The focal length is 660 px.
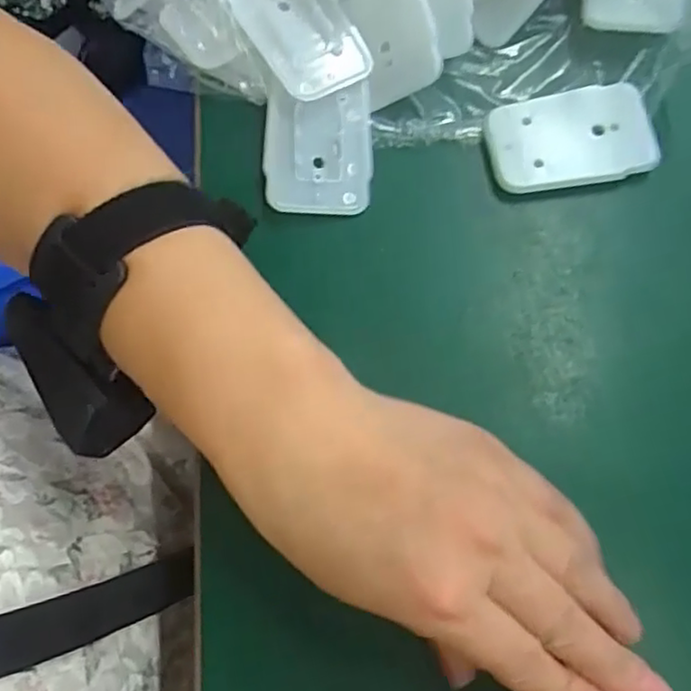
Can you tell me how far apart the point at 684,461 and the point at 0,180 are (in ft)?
2.43

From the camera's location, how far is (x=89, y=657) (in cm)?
29.1

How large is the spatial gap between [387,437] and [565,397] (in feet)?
0.31

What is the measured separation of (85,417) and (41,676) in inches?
4.54

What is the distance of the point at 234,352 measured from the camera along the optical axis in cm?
20.9

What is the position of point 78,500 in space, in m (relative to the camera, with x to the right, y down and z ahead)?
(-0.133, 0.077, 0.331)

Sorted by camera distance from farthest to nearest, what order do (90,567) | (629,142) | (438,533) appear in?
(90,567)
(629,142)
(438,533)

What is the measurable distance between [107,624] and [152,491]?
0.288ft

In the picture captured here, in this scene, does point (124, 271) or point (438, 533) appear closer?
point (438, 533)

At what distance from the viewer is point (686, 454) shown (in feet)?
2.44

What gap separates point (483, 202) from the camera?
28.7 centimetres

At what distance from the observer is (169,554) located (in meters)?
0.35

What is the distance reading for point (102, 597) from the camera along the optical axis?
30.3 centimetres

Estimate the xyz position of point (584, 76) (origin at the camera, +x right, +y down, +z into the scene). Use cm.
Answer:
(10.6, -12.0, 29.4)

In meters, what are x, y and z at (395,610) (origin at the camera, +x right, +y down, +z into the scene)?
(0.014, 0.076, 0.190)

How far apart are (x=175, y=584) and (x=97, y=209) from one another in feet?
0.67

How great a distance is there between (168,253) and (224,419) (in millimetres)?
59

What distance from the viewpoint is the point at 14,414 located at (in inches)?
14.12

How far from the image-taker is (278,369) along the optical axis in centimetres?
21.1

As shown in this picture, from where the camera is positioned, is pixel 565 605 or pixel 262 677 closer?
pixel 565 605

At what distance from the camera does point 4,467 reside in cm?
31.9

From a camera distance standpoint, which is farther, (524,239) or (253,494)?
(524,239)

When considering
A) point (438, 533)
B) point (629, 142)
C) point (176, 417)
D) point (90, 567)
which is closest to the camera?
point (438, 533)
